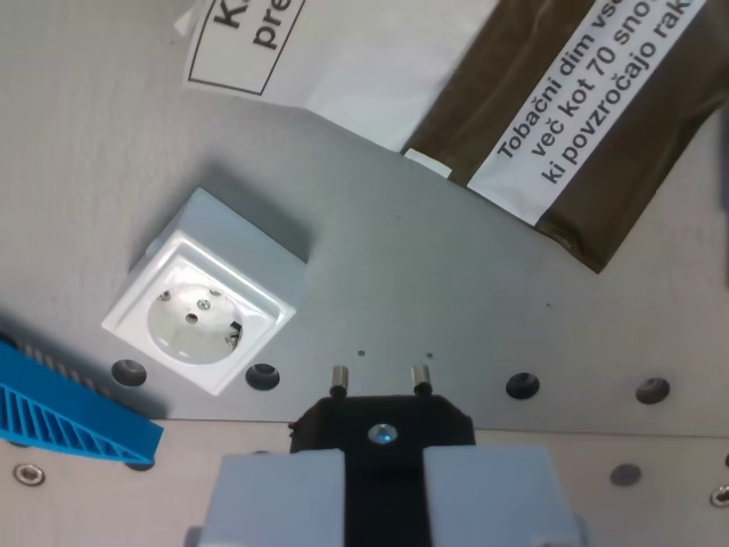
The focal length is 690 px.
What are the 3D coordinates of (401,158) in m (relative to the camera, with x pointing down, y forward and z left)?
(-0.053, 0.313, -0.019)

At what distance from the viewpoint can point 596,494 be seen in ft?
1.34

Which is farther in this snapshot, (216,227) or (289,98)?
(216,227)

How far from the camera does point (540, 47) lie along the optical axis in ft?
0.94

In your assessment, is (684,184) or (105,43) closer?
(105,43)

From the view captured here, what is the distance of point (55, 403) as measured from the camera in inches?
13.51

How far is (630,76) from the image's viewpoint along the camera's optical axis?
0.908 feet

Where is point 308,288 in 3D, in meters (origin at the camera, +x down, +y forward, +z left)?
(0.005, 0.345, 0.025)

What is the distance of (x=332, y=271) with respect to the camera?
34.0cm

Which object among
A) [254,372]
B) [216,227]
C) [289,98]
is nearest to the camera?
[289,98]

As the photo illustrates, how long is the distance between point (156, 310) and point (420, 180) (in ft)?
0.42

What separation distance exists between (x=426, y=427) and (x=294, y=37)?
0.597 feet

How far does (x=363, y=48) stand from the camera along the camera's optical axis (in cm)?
27.6

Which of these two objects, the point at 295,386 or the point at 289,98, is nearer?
the point at 289,98

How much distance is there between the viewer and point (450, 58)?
0.29m

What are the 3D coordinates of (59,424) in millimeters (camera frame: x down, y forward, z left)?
(71, 345, 146)

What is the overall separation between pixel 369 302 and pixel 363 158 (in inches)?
2.92

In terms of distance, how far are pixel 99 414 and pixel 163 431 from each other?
0.117ft

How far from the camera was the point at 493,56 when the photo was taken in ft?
0.94

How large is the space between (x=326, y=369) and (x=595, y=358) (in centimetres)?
14.0

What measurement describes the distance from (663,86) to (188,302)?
0.703 feet

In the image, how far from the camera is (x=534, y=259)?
0.34 meters

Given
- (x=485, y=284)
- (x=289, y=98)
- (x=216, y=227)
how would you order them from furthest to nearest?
(x=485, y=284)
(x=216, y=227)
(x=289, y=98)
